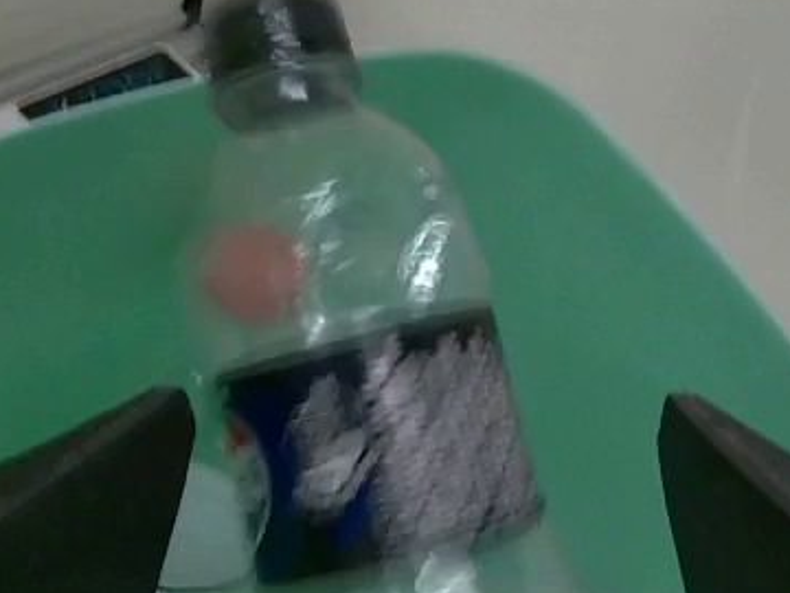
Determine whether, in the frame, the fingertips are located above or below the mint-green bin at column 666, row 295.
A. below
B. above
A.

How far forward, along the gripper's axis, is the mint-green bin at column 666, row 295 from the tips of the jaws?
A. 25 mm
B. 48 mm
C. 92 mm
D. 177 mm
C.

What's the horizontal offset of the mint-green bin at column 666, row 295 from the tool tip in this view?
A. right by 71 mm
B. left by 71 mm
A.

